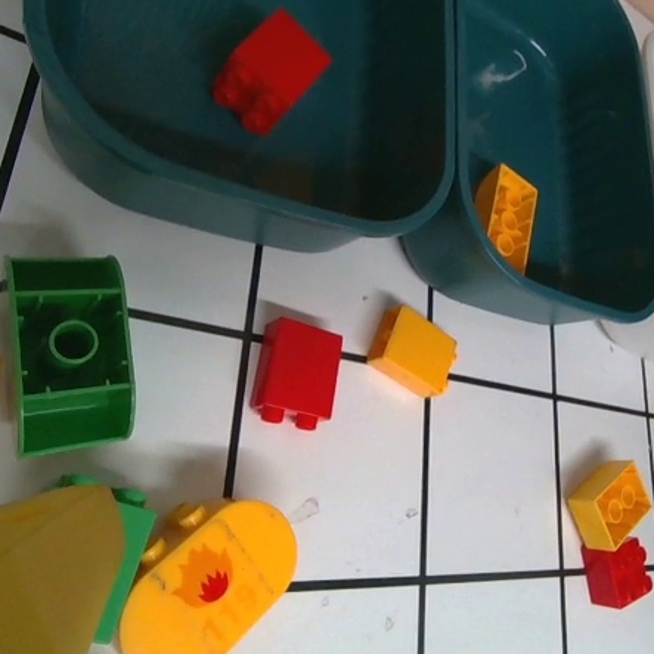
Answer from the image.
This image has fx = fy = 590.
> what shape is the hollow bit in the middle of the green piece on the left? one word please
round
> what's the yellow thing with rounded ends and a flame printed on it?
it's a toy building brick with a flame picture on it.
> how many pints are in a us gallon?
8 pints
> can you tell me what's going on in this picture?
toy building bricks in red, yellow and green are scattered over a white surface with a grid of dark lines. two dark teal containers sit at the top, one with a red brick in it and the other with a yellow one.
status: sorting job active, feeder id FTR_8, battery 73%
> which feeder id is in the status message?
it's FTR_8
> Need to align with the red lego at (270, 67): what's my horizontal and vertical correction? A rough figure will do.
Left 58 mm, up 52 mm.
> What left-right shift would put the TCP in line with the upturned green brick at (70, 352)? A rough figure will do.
Left 106 mm.
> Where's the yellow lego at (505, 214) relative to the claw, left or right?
Right.
